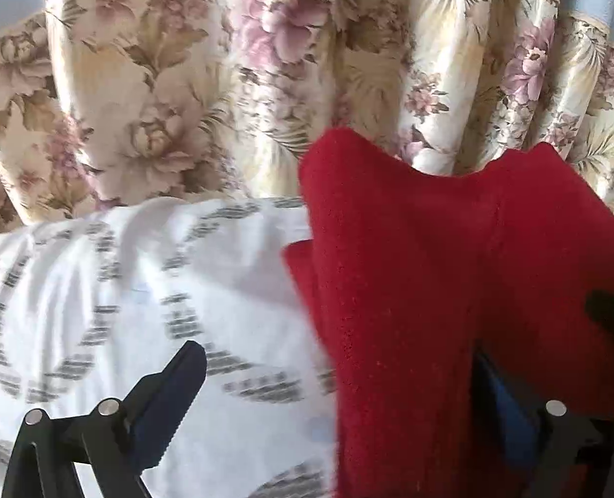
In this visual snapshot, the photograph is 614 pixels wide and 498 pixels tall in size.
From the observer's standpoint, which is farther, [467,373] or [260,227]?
[260,227]

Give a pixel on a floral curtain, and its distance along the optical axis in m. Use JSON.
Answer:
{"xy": [229, 63], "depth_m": 0.281}

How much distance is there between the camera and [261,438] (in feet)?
0.417

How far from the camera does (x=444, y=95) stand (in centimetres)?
27.9

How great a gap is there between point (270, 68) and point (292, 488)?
312 millimetres

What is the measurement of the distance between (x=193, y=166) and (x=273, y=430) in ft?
1.237

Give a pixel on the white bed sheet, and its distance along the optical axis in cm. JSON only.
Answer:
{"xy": [104, 288], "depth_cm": 18.5}

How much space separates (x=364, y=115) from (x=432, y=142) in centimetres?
13.6

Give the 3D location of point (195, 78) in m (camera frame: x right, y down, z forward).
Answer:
(-0.142, -0.213, 0.324)

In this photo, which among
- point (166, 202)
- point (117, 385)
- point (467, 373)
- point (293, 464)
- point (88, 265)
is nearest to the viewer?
point (467, 373)

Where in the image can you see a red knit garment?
[427,288]

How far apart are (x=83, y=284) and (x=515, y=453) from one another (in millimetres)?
264

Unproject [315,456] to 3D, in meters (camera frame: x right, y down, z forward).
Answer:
(0.002, 0.097, 0.121)

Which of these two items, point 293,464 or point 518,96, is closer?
point 293,464

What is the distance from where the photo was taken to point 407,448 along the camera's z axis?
0.068m

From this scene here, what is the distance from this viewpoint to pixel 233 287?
0.187 meters

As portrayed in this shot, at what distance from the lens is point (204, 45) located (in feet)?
0.963

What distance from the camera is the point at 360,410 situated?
76 mm

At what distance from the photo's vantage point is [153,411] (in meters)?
0.070

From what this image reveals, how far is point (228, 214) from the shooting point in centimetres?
23.7
